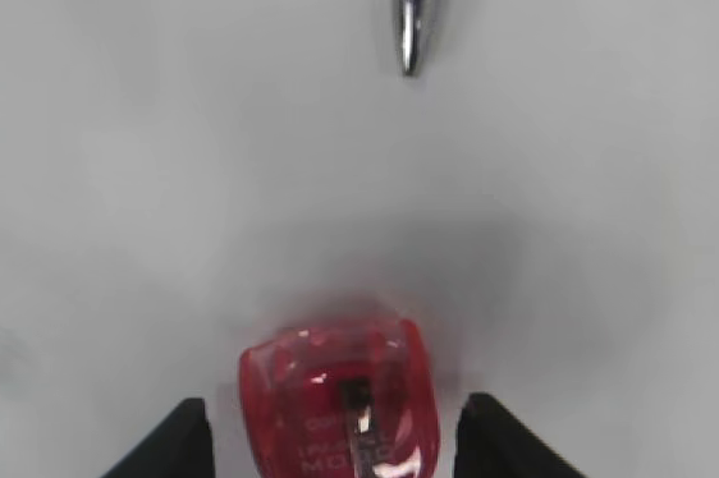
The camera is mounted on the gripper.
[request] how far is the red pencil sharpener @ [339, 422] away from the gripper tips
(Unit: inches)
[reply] 0.1 in
